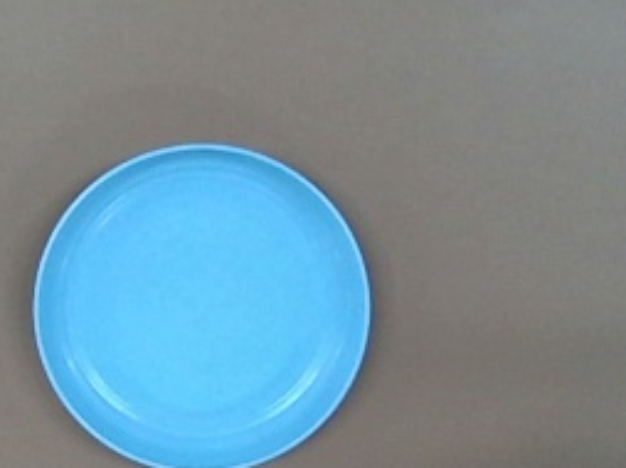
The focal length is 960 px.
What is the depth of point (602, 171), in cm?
57.1
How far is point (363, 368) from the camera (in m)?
0.60
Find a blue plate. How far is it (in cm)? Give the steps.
Location: (200, 289)
Edges: (35, 309), (368, 309)
Apparent size = 368 - 35 = 333 px
True size ≈ 19.9 cm
Depth = focal length × true size / apparent size = 960 × 19.9 / 333 = 57.4 cm
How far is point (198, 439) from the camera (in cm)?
59.6
